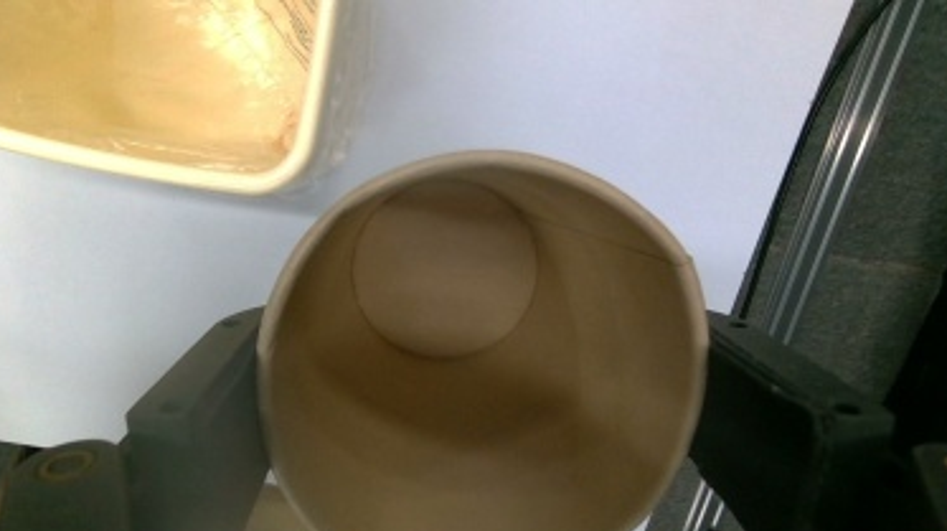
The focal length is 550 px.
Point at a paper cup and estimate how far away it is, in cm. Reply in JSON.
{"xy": [486, 369], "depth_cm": 14.5}
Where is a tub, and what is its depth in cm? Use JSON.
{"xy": [128, 87], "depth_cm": 34.1}
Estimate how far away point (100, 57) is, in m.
0.327
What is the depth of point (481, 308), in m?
0.152
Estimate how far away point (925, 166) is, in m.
1.124
